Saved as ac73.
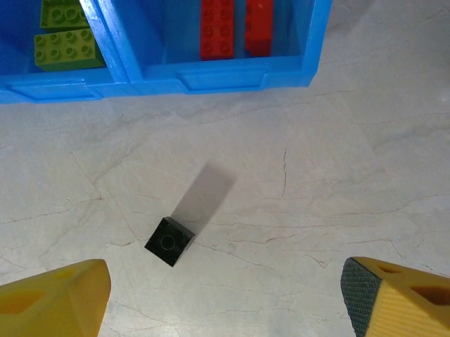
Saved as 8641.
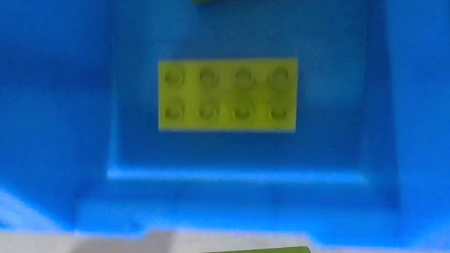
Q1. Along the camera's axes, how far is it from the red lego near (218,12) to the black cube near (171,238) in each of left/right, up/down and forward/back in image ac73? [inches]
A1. 1.6 inches to the left, 8.4 inches down, 0.6 inches back

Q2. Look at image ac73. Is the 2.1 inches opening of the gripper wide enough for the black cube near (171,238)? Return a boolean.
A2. true

